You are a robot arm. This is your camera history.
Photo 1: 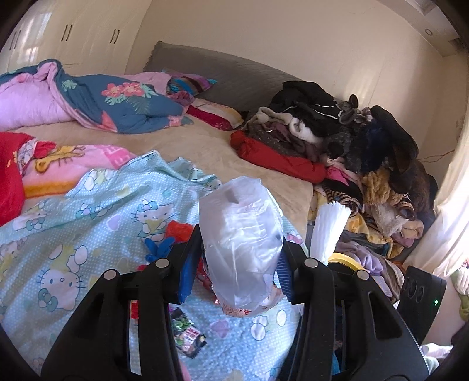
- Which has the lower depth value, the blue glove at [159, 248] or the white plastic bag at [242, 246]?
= white plastic bag
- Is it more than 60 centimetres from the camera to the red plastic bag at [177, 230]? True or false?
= False.
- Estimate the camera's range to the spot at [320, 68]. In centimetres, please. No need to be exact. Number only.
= 129
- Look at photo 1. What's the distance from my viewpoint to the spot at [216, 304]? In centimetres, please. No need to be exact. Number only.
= 25
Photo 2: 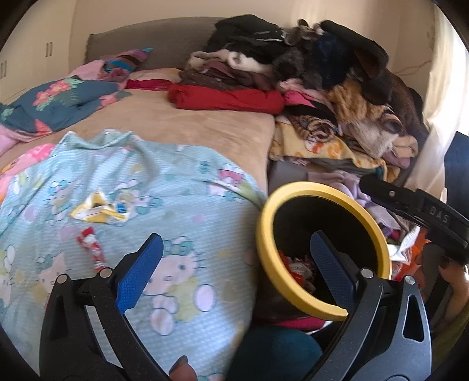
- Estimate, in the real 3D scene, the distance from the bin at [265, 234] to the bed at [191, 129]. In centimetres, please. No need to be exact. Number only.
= 43
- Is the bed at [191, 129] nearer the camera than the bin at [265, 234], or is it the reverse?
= bin
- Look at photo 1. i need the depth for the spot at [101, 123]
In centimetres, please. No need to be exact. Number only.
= 58
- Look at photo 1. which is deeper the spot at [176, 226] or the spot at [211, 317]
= spot at [176, 226]
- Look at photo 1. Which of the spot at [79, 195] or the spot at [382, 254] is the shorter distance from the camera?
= spot at [79, 195]
